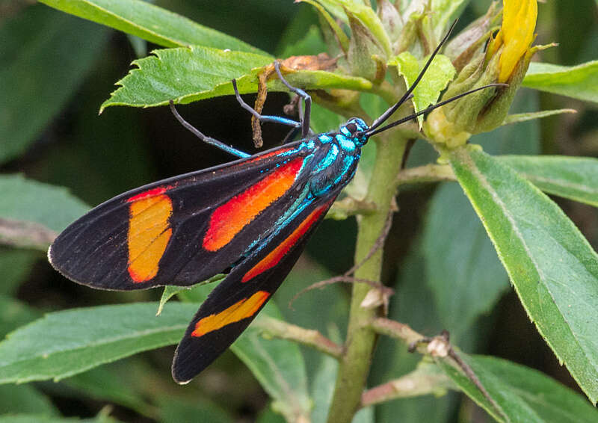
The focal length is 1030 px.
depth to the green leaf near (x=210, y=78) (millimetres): 83
